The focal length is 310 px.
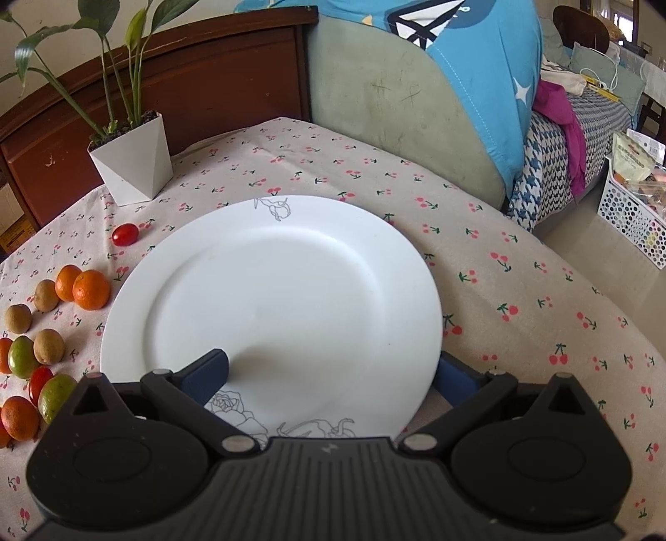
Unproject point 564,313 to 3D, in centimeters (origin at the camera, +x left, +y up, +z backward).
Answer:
(-15.8, -2.3, -16.3)

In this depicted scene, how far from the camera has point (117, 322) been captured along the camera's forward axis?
151 millimetres

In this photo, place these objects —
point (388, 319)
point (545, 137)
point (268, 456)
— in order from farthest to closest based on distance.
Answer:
point (545, 137) > point (388, 319) > point (268, 456)

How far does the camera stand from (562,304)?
0.167m

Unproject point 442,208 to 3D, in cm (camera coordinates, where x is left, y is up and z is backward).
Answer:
(-9.3, 5.8, -23.5)

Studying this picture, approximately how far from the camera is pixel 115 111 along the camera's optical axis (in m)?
0.270

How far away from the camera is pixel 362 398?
0.123 meters

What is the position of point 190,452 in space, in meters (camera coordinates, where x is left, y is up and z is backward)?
(0.027, -0.034, -0.050)

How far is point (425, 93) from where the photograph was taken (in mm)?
270

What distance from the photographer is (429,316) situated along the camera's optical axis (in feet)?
0.452

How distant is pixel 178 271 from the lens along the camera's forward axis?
18.2 centimetres

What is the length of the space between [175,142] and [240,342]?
0.340 metres

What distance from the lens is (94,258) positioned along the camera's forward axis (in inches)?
9.13

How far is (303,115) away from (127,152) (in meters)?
0.292

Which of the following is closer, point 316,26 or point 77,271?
point 77,271

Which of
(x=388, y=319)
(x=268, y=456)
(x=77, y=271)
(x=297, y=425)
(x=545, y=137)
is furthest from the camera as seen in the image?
(x=545, y=137)

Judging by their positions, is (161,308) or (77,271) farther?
(77,271)

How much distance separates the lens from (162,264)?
0.596 ft

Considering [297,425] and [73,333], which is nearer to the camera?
[297,425]

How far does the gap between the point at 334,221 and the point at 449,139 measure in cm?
18.6

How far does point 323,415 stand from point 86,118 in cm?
36.8

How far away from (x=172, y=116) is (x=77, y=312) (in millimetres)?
277

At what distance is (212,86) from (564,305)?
0.450m
